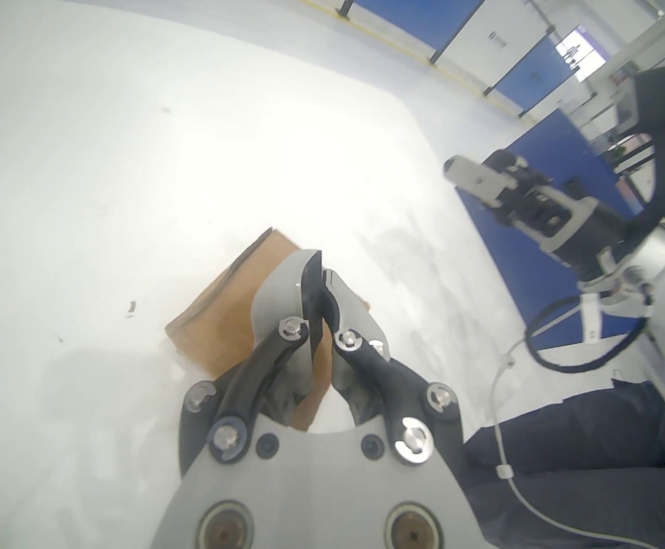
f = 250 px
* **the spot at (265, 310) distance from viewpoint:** 11 cm
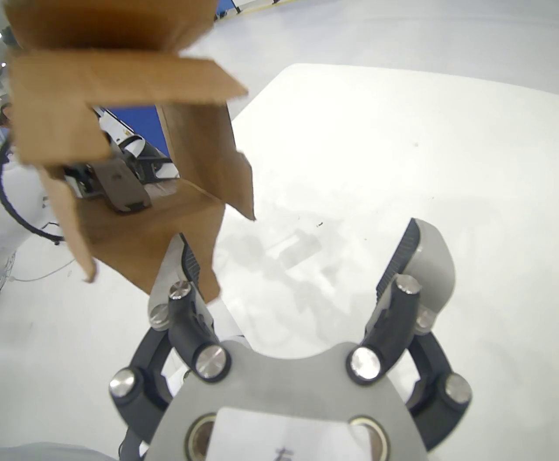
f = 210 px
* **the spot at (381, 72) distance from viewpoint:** 46 cm
